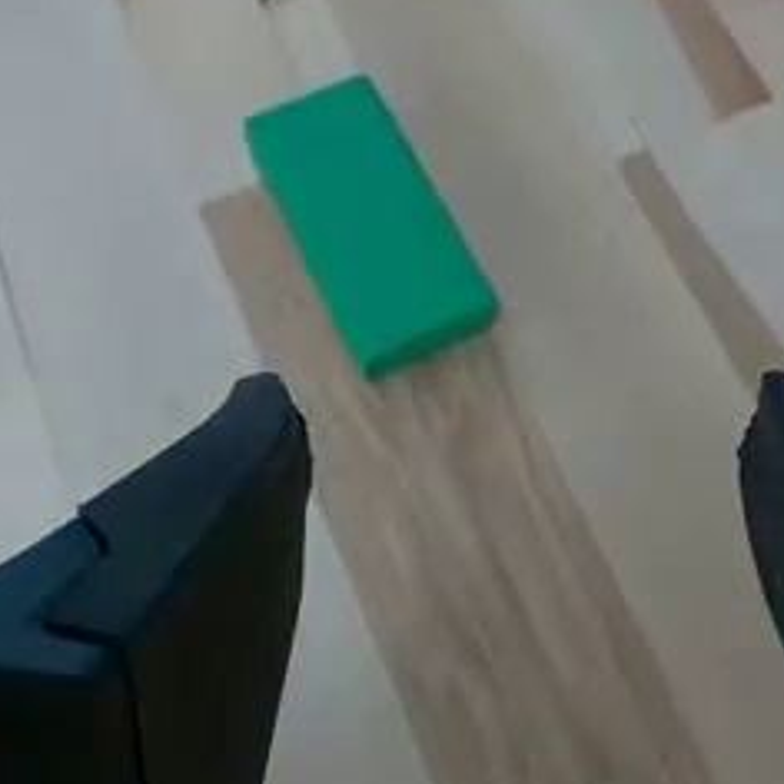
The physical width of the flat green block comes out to 0.030 meters.
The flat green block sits 0.219 meters from the camera.
